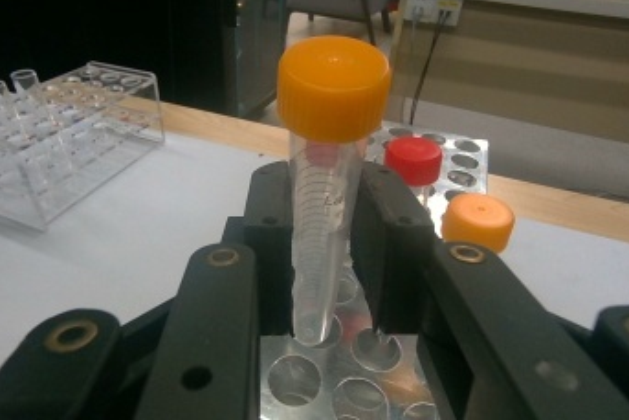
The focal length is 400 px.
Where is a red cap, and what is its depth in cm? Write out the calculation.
Pixel: (413, 153)
Endpoints: (386, 160), (441, 160)
Size in pixels = 441 - 386 = 55 px
Real size ~ 2.0 cm
Depth = focal length * real size / size in pixels = 400 * 2.0 / 55 = 14.5 cm
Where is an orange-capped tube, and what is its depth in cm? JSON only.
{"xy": [477, 219], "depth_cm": 12.4}
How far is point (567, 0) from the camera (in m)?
1.121
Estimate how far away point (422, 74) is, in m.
1.369
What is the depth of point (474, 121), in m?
2.133
